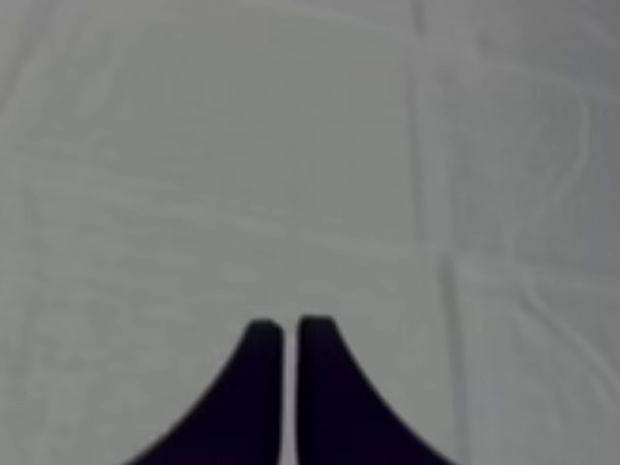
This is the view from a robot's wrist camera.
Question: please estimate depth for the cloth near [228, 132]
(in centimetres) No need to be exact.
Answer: The cloth near [228, 132] lies at roughly 38 centimetres from the camera.

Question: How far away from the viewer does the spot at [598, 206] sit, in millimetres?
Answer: The spot at [598, 206] appears at a camera distance of 410 millimetres.

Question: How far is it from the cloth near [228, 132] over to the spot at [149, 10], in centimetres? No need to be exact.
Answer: Measured point to point, the cloth near [228, 132] and the spot at [149, 10] are 11 centimetres apart.

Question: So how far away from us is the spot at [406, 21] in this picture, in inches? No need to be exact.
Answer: Along the camera's viewing axis, the spot at [406, 21] is 19 inches out.

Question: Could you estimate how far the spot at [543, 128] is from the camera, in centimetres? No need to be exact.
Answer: The spot at [543, 128] is at a depth of 44 centimetres.

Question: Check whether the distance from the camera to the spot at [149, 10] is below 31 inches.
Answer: Yes.

